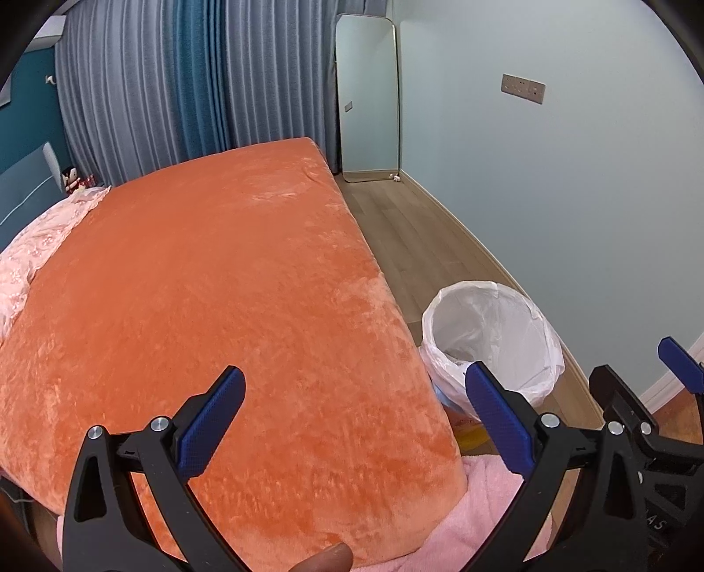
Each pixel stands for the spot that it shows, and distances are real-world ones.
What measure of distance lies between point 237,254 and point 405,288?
792 millimetres

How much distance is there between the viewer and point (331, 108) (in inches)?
67.55

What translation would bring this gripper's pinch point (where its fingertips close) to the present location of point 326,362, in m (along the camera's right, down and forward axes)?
(-0.038, 0.079, 0.258)

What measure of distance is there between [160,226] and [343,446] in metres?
0.858

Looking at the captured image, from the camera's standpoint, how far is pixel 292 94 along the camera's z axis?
5.129 feet

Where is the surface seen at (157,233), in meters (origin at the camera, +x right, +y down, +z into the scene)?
(-0.624, -0.166, 0.689)

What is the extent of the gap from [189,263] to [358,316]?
43.2 cm

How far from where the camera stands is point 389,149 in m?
2.045

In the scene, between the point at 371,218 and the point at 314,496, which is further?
the point at 371,218

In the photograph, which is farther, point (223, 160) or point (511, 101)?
point (223, 160)

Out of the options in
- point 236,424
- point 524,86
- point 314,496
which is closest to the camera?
point 314,496

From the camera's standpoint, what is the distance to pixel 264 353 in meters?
0.400

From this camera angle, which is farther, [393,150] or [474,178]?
[393,150]

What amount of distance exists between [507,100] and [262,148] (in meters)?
1.258

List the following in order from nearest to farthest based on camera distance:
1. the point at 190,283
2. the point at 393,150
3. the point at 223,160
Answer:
1. the point at 190,283
2. the point at 223,160
3. the point at 393,150

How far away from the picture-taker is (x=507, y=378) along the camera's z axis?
47.7cm

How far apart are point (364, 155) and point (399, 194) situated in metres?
0.486

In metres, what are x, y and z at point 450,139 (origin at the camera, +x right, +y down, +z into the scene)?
(0.577, -0.865, 1.362)

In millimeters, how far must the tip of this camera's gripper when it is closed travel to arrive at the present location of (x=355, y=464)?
234

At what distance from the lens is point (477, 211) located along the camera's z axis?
4.314 feet

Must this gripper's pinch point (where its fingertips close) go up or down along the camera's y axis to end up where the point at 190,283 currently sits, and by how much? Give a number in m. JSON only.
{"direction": "up", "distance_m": 0.041}

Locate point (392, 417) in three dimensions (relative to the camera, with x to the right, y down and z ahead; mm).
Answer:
(52, 173, 324)

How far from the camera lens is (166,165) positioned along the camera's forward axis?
5.250 ft

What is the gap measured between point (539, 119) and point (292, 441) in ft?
4.156

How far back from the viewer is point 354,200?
1820 mm

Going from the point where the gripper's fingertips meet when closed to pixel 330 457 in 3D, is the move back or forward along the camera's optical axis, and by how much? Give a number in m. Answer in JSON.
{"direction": "forward", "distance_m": 0.153}

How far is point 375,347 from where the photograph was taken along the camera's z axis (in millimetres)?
409
